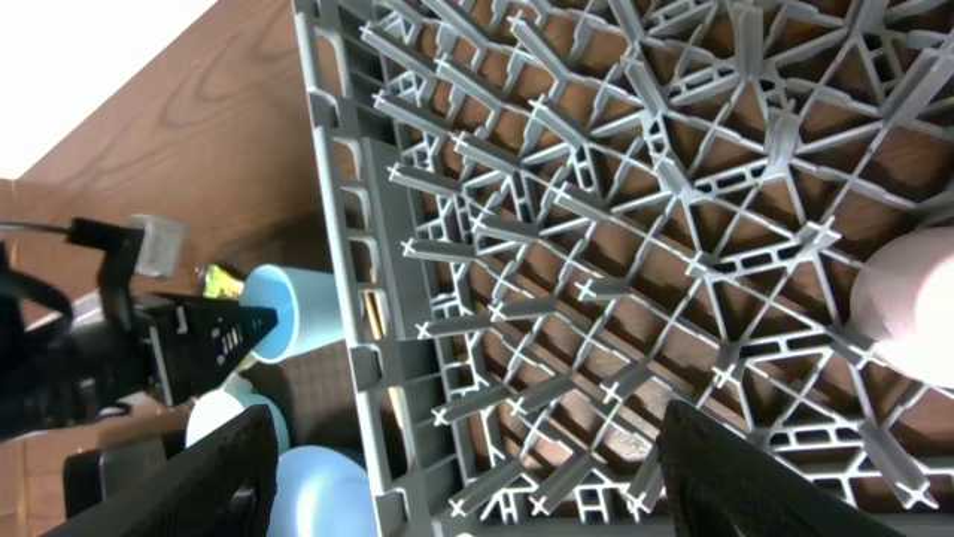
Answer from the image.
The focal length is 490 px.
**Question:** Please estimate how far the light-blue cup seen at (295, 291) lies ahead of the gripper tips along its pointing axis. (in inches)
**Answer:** 10.0 inches.

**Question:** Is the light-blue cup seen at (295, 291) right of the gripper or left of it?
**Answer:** Left.

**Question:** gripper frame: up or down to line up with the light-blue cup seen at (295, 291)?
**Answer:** Down.

